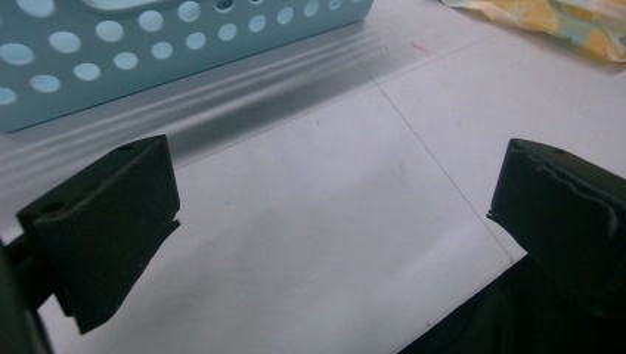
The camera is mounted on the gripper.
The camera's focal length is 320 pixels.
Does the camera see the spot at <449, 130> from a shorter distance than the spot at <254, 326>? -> No.
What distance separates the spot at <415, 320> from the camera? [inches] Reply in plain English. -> The spot at <415, 320> sits about 5.0 inches away.
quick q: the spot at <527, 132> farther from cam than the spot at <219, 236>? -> Yes.
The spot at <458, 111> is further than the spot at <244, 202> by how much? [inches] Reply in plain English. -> It's 1.5 inches farther away.
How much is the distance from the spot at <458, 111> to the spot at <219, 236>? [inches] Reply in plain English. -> 5.5 inches
